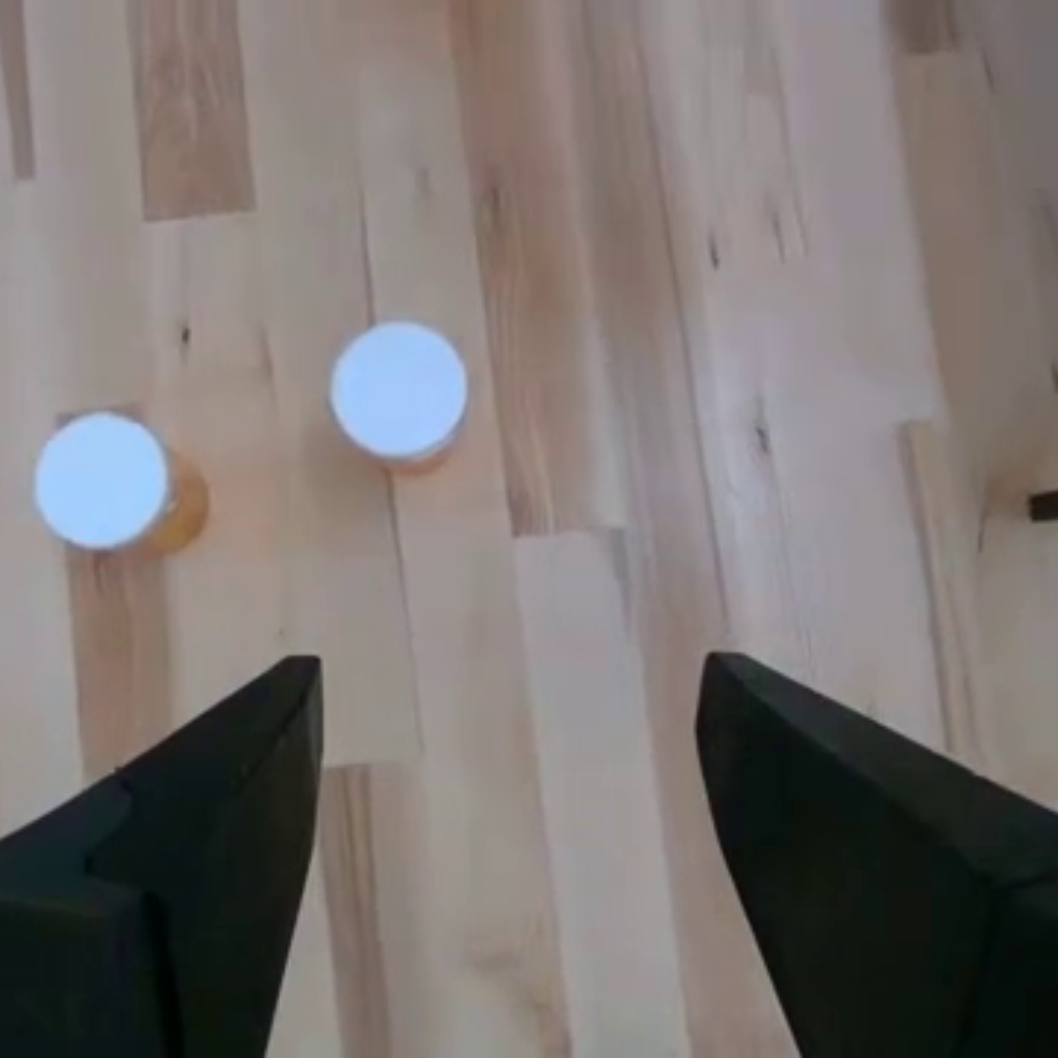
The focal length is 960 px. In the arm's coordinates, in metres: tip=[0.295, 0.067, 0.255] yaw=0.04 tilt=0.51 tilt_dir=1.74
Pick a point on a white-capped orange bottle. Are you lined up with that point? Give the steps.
White-capped orange bottle: pixel (124, 498)
Spot straight below the gripper: (503, 682)
Error right in the picture: about -0.125 m
Error up in the picture: about 0.060 m
Picture right, in the arm's axes = (cos(yaw), sin(yaw)) = (cos(0.04), sin(0.04)) = (0.999, 0.040)
Picture up, in the arm's axes = (-sin(yaw), cos(yaw)) = (-0.040, 0.999)
Move = error right * picture right + error up * picture up = -0.125 * (0.999, 0.040) + 0.060 * (-0.040, 0.999) = (-0.127, 0.055) m
New position = tip + move = (0.295, 0.067) + (-0.127, 0.055) = (0.168, 0.122) m
Distance to move = sqrt((-0.127)^2 + 0.055^2) = 0.138 m
Lined up (within 0.02 m)? 0.138 >= 0.02, so no
